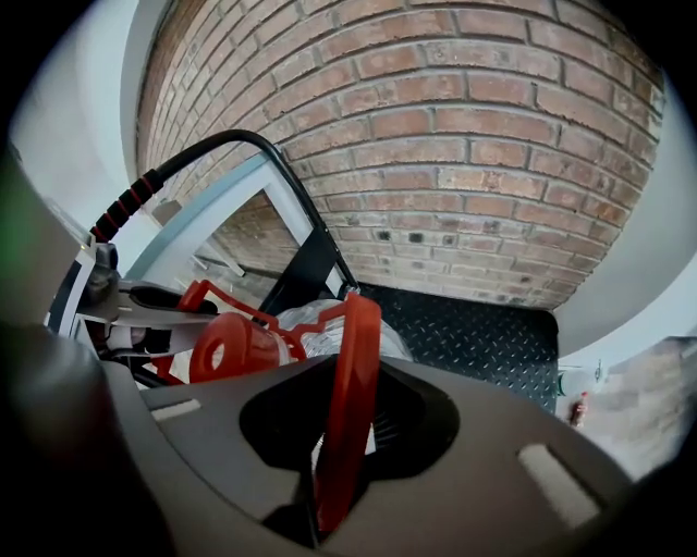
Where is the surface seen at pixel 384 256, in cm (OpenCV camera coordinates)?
(11.2, -6.3, 51.9)

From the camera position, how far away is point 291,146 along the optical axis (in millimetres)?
320

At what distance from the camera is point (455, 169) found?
0.799 ft

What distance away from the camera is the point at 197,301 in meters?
0.110

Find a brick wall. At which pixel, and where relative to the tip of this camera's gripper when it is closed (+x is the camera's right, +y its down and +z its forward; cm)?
(457, 163), offset (20.4, -25.9, 12.8)

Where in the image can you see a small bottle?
(576, 409)

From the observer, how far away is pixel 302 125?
0.892 feet

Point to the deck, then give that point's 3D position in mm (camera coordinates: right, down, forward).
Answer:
(480, 337), at (417, 198, 425)

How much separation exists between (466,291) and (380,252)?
324 millimetres

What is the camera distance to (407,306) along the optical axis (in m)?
0.574

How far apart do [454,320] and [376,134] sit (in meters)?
0.567

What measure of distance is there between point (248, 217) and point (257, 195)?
0.586 ft

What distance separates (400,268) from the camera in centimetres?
53.5

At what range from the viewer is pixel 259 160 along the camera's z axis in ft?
0.950

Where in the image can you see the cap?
(234, 349)

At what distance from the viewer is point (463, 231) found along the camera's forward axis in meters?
0.338

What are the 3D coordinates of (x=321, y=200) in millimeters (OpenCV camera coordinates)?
(-79, -210, 430)

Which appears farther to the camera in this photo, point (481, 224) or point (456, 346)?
point (456, 346)

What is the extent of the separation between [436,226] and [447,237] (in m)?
0.043

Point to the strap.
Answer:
[352, 370]

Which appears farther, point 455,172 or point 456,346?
point 456,346

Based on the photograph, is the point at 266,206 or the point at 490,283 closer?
the point at 490,283
